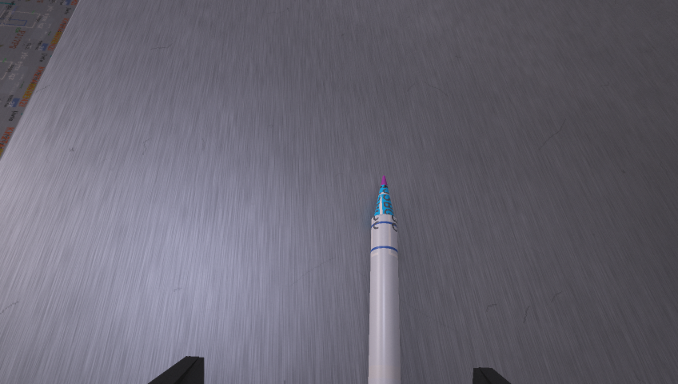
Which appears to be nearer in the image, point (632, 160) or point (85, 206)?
point (85, 206)

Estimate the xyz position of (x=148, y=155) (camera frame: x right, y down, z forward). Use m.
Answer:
(-0.093, -0.018, 0.186)

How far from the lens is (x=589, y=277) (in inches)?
7.43

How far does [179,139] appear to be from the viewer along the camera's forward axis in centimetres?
19.4

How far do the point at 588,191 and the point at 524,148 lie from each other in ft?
0.14

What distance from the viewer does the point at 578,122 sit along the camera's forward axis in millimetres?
252

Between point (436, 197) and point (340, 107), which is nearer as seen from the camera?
point (436, 197)

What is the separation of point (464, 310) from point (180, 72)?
197 millimetres

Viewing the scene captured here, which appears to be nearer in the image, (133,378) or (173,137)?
(133,378)

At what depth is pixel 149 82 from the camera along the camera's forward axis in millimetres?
212

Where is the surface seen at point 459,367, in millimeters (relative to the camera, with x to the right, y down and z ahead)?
(49, 71, 155)

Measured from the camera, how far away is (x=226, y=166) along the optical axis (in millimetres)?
190

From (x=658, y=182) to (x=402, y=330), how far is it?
0.640ft

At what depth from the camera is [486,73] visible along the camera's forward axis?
26.5 cm

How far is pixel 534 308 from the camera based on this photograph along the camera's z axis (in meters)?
0.17

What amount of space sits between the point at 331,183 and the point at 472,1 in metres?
0.23

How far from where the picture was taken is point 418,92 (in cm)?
24.3

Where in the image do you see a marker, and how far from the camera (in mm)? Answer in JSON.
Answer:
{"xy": [384, 294], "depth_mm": 155}
